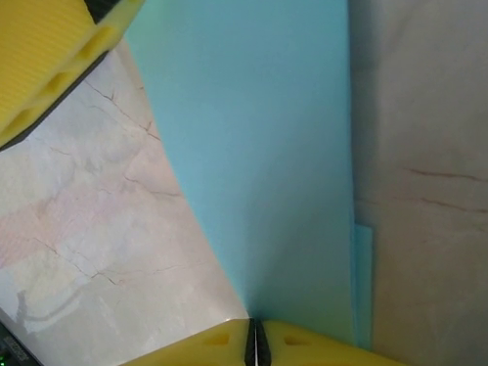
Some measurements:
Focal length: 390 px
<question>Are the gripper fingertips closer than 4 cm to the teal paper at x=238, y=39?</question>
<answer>No</answer>
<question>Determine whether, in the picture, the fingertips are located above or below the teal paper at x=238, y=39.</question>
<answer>Below</answer>
